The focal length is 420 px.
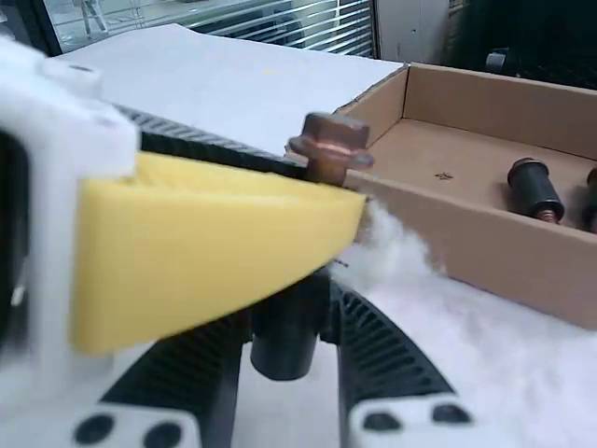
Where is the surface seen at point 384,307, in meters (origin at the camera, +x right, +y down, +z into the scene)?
(0.032, 0.036, 0.183)

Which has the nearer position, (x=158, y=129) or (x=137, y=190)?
(x=137, y=190)

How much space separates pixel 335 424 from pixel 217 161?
100mm

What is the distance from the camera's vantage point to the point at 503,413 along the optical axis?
0.471ft

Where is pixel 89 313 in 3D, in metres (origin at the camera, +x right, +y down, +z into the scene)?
(-0.032, 0.013, 0.061)

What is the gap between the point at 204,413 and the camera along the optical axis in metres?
0.077

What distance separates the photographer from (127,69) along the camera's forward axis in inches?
18.48

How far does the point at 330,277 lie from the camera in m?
0.119

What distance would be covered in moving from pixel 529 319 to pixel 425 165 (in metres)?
0.123

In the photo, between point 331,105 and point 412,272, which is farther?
point 331,105

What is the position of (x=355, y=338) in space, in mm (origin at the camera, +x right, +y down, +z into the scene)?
(11, 28, 102)

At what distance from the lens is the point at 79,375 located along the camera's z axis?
0.064 m

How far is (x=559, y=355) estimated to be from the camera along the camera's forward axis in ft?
0.521

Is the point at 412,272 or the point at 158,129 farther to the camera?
the point at 412,272

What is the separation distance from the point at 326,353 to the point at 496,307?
75 millimetres

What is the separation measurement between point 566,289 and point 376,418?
0.394 ft

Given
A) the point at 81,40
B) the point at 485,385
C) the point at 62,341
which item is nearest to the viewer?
the point at 62,341

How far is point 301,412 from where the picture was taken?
0.148 metres

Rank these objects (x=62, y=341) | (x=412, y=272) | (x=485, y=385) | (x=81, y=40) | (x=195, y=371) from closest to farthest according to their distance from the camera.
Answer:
1. (x=62, y=341)
2. (x=195, y=371)
3. (x=485, y=385)
4. (x=412, y=272)
5. (x=81, y=40)

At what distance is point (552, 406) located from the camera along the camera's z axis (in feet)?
0.472

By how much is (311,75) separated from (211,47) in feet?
0.570

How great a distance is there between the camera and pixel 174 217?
0.066 m

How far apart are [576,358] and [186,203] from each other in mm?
158
